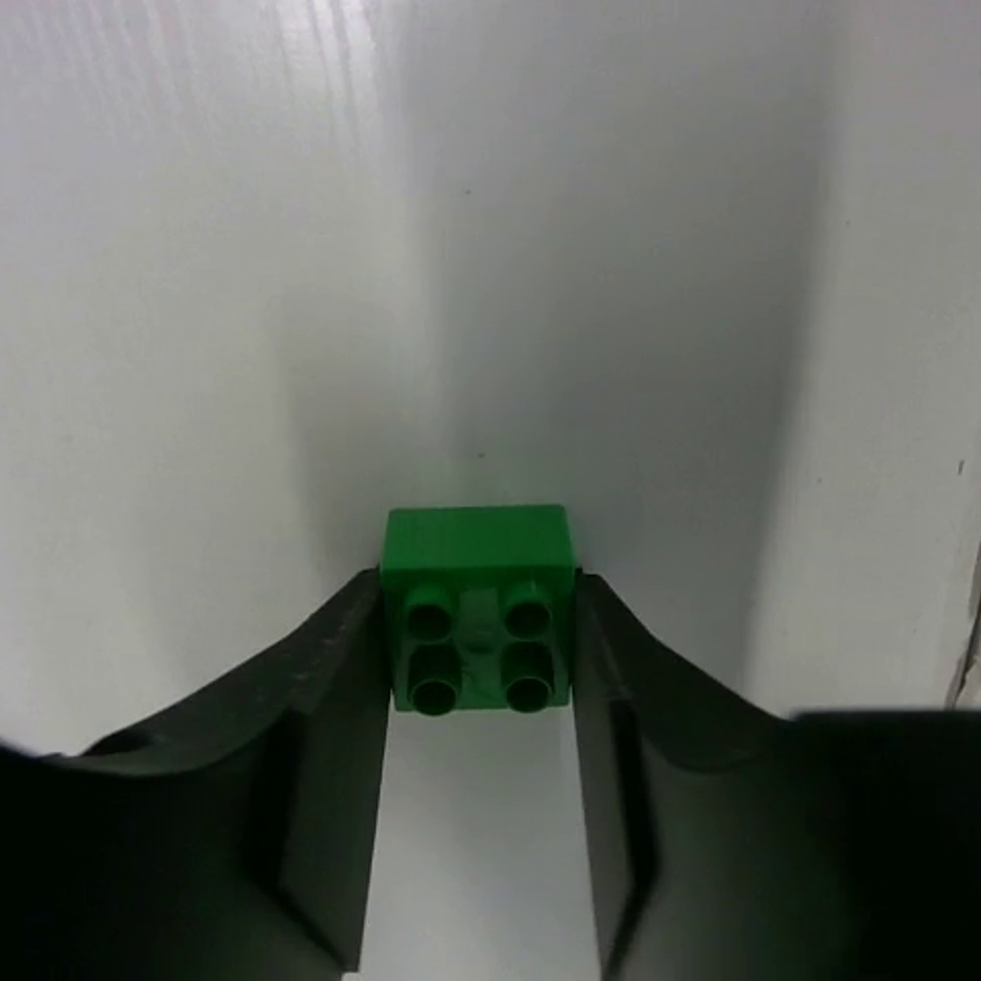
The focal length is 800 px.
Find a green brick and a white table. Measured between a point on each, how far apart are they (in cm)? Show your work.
Green brick: at (481, 640), depth ≈ 13.7 cm
White table: at (125, 368), depth ≈ 12.9 cm
Difference across the image ≈ 7.3 cm
Depth difference = 13.7 - 12.9 = 0.8 cm
Straight-line distance = √(difference across the image² + depth difference²) = √(7.3² + 0.8²) = 7.3 cm
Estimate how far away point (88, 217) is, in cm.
11.8
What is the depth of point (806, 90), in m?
0.114
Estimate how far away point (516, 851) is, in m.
0.189
